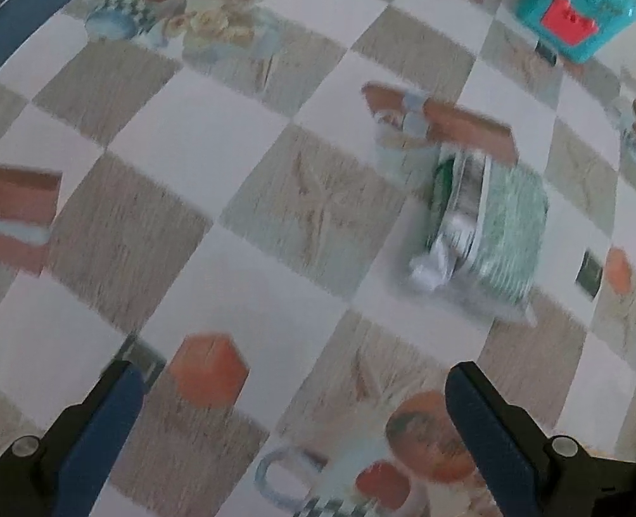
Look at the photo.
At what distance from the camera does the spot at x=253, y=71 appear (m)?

Somewhere near 0.184 m.

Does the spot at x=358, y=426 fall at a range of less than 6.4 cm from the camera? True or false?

False

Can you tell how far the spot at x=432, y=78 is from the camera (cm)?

Its depth is about 20.2 cm.

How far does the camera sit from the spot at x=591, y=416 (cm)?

That's 17.1 cm.

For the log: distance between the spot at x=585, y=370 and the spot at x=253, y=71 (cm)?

approx 24.5 cm

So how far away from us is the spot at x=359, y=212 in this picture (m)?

It's roughly 0.174 m from the lens.

